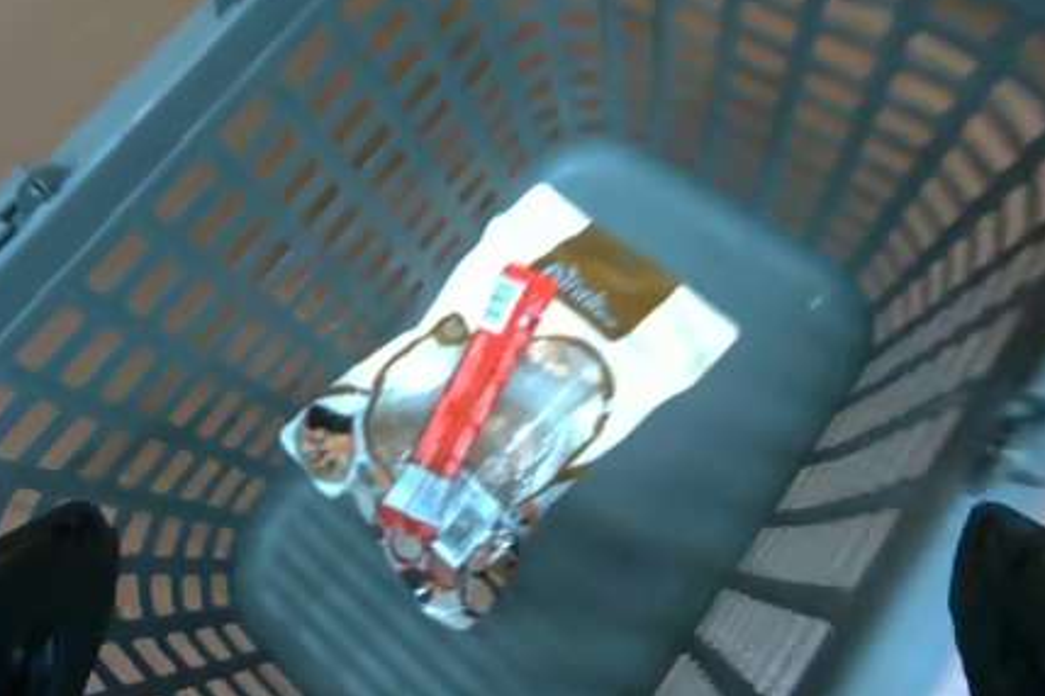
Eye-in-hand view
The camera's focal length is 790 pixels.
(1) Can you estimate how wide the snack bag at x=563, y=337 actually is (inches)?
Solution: 5.0 inches
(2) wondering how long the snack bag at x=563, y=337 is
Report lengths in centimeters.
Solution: 21.6 centimeters
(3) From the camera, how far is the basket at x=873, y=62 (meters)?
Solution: 0.316 meters
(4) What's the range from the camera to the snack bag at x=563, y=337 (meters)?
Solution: 0.446 meters
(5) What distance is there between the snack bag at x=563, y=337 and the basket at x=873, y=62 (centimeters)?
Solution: 21.3 centimeters
